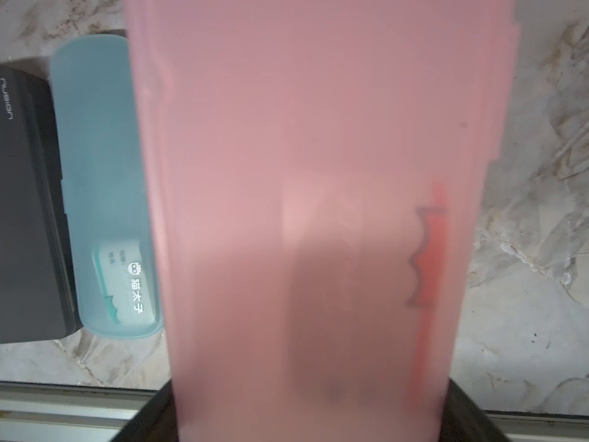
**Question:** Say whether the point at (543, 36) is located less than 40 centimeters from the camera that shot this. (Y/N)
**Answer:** Y

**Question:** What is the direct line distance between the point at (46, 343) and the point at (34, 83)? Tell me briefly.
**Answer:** Approximately 20.8 centimeters.

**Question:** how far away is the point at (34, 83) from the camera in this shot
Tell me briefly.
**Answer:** 23.2 centimeters, roughly.

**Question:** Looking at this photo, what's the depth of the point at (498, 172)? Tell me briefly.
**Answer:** I'd say 20.2 centimeters.

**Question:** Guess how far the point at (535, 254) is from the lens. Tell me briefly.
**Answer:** Maybe 20.4 centimeters.

